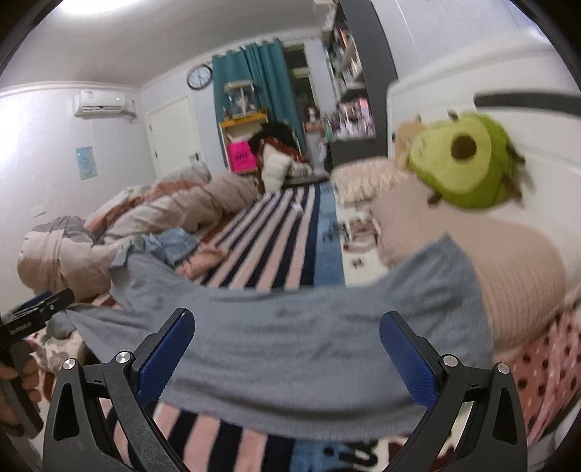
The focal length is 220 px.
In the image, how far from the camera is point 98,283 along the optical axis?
0.534 metres

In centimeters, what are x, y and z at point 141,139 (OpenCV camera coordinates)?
(-231.0, -172.5, 274.7)

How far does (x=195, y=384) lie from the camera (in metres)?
0.247

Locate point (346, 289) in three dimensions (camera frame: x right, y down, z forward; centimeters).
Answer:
(11.8, 8.2, 41.8)

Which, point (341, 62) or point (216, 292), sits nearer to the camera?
point (216, 292)

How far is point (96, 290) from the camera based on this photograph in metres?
0.536

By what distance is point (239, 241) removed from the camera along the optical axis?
77.7 cm

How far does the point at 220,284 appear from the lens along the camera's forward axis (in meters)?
0.537

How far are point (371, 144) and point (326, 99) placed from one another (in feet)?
5.713

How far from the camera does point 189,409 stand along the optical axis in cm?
22.3

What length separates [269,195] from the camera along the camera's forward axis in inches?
54.50

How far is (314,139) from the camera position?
2.772 metres

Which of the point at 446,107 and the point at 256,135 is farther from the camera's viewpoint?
the point at 256,135

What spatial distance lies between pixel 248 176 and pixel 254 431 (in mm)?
2864

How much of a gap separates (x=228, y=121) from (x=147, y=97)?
173.1cm

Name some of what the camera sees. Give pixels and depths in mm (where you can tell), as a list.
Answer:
- avocado plush (468, 163): 382 mm
- tan pillow (501, 269)

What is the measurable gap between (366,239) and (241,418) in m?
0.519

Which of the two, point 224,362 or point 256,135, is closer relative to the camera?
point 224,362
